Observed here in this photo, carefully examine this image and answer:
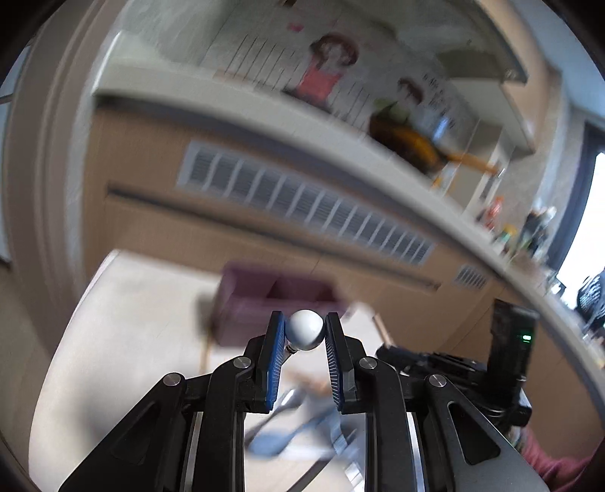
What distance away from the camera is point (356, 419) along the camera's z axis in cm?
27.6

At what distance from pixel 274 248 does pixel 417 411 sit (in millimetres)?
395

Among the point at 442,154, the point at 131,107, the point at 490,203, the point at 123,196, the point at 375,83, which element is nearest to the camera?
the point at 131,107

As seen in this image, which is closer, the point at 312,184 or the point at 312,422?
the point at 312,422

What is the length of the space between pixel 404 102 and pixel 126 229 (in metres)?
1.137

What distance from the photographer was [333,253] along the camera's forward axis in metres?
0.480

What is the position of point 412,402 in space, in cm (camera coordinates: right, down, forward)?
(3.7, 5.0, 6.2)

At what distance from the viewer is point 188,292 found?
0.352 metres

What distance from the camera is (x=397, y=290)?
58.8 cm

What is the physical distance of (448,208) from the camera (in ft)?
1.481

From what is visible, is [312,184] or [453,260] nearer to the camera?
[312,184]

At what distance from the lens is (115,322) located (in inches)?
8.92

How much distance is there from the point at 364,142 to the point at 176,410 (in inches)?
15.48

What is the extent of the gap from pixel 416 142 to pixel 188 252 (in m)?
0.645

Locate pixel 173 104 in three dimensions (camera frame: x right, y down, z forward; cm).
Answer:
(-19.7, -23.0, 25.8)

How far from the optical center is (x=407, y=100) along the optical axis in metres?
0.819

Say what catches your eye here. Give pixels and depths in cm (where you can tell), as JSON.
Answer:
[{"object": "white table", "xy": [125, 322], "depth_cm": 23.8}, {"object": "white vent grille", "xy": [303, 204], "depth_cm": 40.0}, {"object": "grey counter ledge", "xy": [340, 129], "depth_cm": 32.0}, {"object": "purple utensil box", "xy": [276, 303]}]

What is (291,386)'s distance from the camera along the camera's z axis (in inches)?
11.47
